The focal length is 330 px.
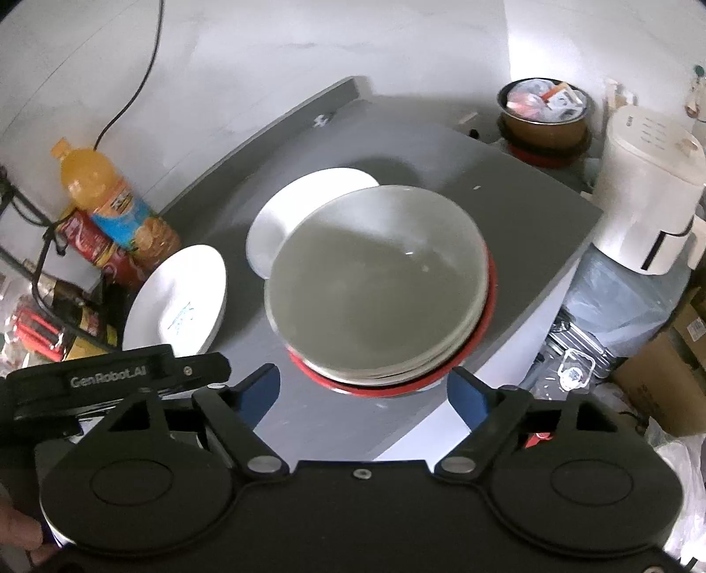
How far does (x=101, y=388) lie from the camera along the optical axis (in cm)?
10.0

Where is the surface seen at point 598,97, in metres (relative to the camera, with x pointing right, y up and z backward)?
(0.612, 0.502, -0.574)

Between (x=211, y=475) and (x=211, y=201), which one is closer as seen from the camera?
(x=211, y=475)

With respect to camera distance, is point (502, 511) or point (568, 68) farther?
point (568, 68)

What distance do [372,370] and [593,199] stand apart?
1.818ft

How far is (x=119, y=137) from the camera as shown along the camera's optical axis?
36.3cm

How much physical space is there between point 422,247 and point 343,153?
29.2 centimetres

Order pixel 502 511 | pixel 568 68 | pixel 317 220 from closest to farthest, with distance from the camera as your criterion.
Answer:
pixel 502 511, pixel 317 220, pixel 568 68

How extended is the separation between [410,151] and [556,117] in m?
0.419

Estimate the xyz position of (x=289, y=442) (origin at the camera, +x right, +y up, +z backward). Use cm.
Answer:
(-6.8, -14.0, -26.9)

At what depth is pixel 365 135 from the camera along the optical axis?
479 mm

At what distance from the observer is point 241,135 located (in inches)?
19.61

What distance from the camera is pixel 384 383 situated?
7.09 inches

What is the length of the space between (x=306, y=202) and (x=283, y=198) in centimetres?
3.2

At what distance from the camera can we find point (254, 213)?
0.460 m

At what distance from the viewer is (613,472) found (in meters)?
0.043

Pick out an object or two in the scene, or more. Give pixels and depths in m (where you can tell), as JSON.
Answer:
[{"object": "white appliance", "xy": [649, 194]}, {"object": "orange drink bottle", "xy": [114, 202], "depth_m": 0.354}, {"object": "brown pot", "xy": [546, 115], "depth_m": 0.564}]

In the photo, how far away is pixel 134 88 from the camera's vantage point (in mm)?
331
